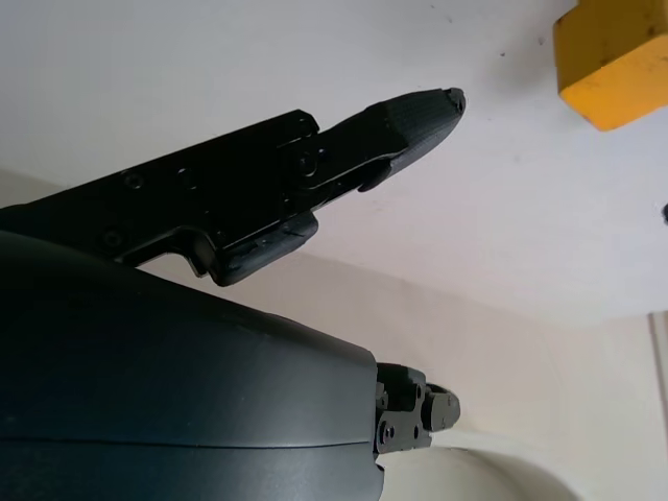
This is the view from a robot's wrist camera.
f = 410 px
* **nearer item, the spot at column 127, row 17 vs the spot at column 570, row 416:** the spot at column 127, row 17
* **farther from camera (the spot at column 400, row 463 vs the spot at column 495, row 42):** the spot at column 400, row 463
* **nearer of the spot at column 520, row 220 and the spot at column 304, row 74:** the spot at column 304, row 74
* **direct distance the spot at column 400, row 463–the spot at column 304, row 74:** 69.9 cm
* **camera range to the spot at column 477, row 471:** 81.5 cm
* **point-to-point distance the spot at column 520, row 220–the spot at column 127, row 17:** 46.4 cm
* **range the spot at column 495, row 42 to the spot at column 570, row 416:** 82.3 cm
